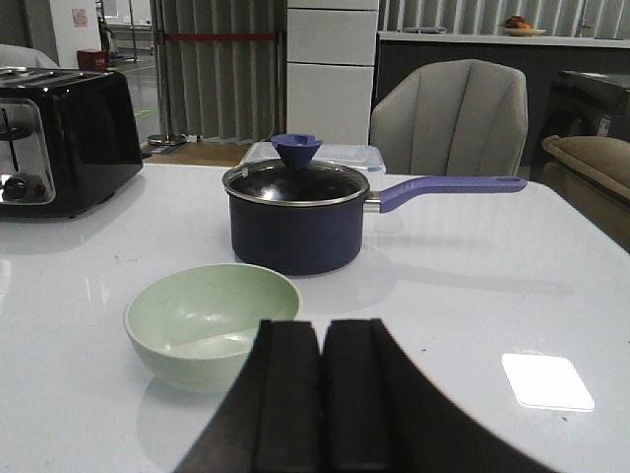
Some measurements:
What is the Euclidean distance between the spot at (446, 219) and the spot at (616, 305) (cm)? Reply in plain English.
The actual distance between the spot at (446, 219) and the spot at (616, 305) is close to 26.3 cm.
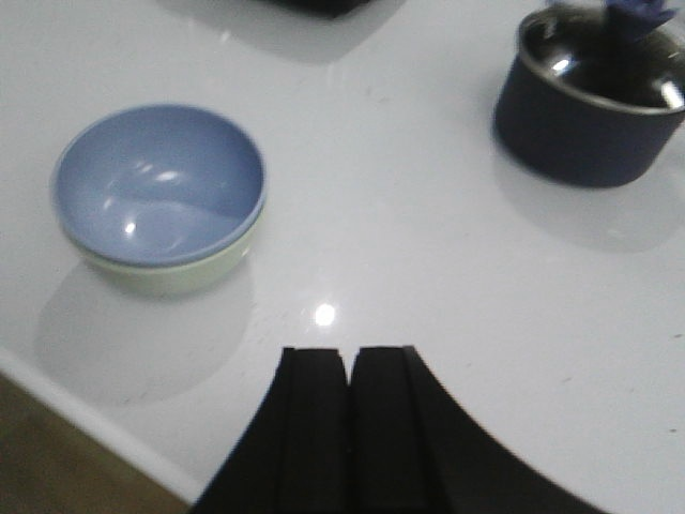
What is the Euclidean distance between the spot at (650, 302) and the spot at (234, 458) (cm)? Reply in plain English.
The actual distance between the spot at (650, 302) and the spot at (234, 458) is close to 42.4 cm.
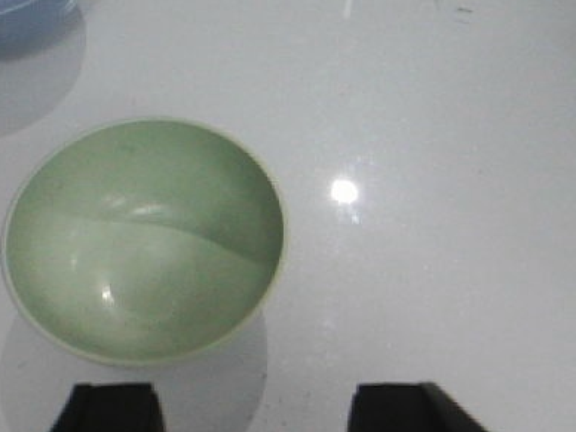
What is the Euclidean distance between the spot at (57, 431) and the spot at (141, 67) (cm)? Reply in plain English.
The actual distance between the spot at (57, 431) and the spot at (141, 67) is close to 39.5 cm.
